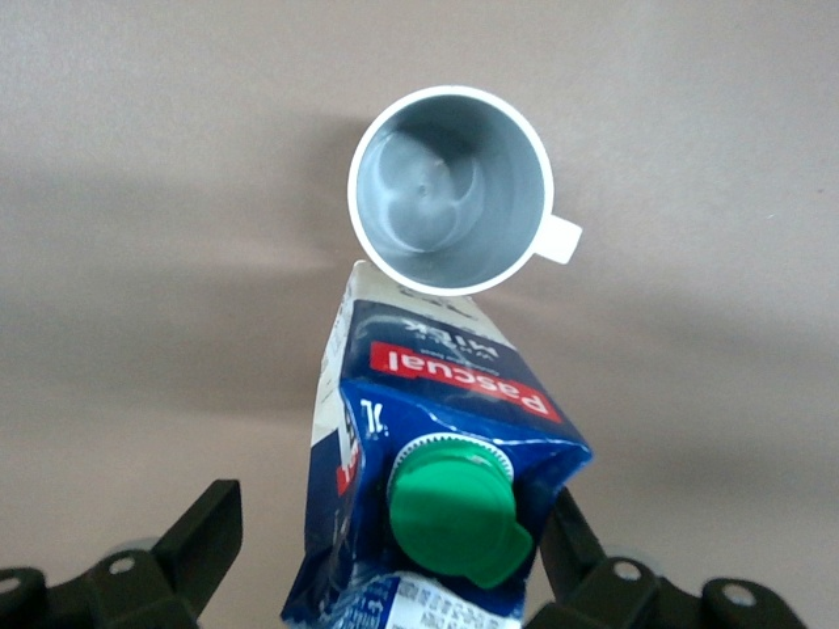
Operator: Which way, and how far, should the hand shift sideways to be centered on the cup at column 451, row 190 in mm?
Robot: 26 mm to the right.
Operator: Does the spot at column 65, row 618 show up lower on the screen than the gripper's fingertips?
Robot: Yes.
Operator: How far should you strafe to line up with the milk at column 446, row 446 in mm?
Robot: 16 mm to the right to line up with the milk at column 446, row 446.
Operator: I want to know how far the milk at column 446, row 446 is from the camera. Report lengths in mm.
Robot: 119 mm from the camera.
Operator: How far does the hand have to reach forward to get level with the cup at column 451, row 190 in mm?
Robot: Around 143 mm to go.
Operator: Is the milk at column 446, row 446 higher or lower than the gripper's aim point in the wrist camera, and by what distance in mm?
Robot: Move 37 mm up.
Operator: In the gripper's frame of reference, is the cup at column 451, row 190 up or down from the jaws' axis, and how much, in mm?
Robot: The up/down move of the end effector in its own frame that lines it up with the cup at column 451, row 190 is 125 mm up.
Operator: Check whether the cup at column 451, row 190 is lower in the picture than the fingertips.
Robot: No.
